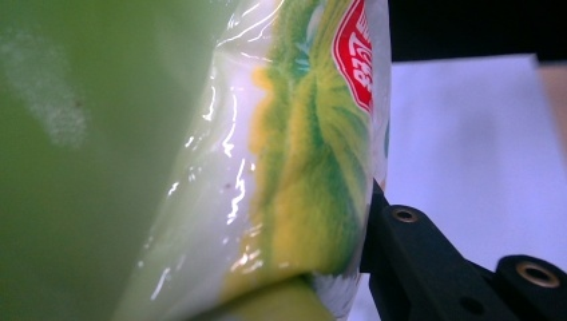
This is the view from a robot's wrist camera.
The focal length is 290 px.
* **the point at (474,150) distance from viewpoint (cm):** 38
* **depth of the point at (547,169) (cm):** 34
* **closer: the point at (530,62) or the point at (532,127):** point at (532,127)
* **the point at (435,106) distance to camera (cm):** 45
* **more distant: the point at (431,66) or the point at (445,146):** point at (431,66)
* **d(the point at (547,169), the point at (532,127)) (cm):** 7
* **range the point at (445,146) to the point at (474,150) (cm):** 3
